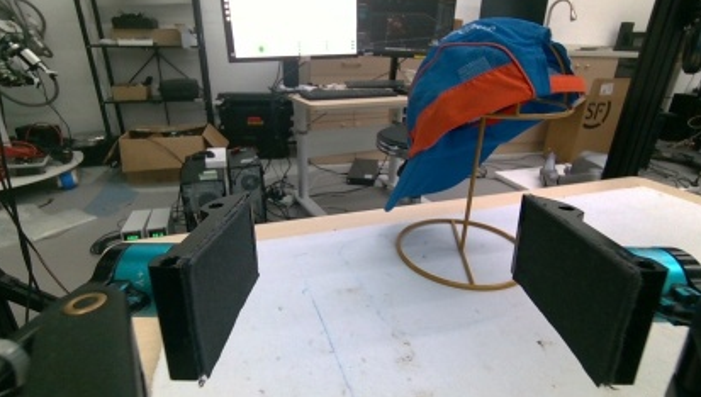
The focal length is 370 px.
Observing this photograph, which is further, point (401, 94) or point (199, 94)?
point (199, 94)

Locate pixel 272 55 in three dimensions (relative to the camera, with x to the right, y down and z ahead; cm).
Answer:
(-35.3, -64.8, 166.1)

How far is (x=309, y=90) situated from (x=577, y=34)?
293.6cm

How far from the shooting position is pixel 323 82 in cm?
259.9

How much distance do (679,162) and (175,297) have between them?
4.149m

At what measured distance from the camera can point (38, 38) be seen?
239.9 centimetres

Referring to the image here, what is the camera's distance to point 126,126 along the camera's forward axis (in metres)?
2.966

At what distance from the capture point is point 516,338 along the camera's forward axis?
320 mm

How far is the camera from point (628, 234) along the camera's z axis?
0.501 metres

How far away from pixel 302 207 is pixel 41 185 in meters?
1.765

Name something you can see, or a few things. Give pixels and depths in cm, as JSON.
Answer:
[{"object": "cap", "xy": [474, 89], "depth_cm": 33.2}]

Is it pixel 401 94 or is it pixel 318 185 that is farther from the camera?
pixel 318 185

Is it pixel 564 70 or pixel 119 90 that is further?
pixel 119 90

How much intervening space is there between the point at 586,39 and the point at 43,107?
455.0 cm

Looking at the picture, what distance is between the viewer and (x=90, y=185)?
239.0 cm

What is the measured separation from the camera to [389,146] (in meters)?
1.266

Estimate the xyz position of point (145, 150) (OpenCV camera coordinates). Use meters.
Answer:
(-1.324, -0.312, 2.361)

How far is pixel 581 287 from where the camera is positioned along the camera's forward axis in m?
0.076
